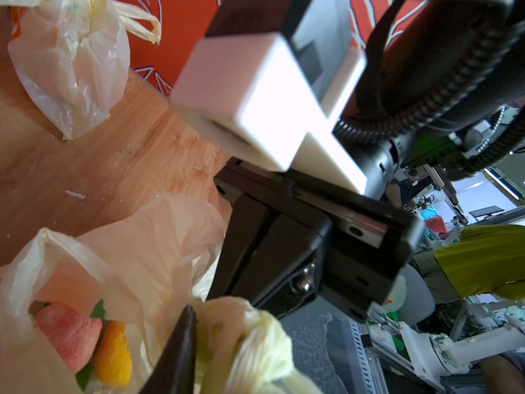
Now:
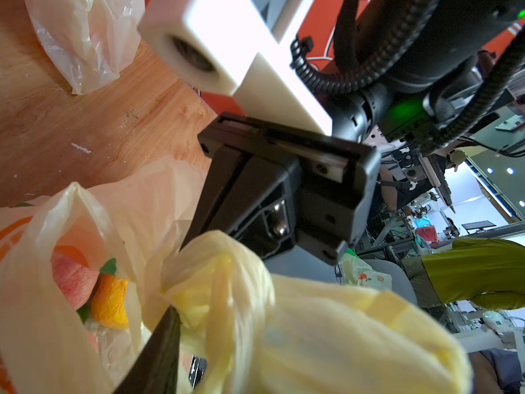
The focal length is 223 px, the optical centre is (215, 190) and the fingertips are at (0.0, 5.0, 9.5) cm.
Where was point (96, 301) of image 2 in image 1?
[99, 360]
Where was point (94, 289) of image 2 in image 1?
[96, 346]
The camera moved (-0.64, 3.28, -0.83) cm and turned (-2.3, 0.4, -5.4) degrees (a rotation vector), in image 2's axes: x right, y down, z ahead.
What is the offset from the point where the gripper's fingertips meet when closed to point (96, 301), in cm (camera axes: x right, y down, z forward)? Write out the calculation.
Match in image 1: (99, 360)
Lens distortion: small, but non-square pixels can throw off triangulation
Estimated depth ≈ 26.5 cm
Right of the camera ≈ -14.2 cm
Down from the camera ≈ 12.3 cm
From the fingertips = (right, down, depth) − fingertips = (-14.2, 12.3, 26.5) − (0.0, 5.0, 9.5) = (-14.2, 7.3, 17.0) cm
Between the fingers? no
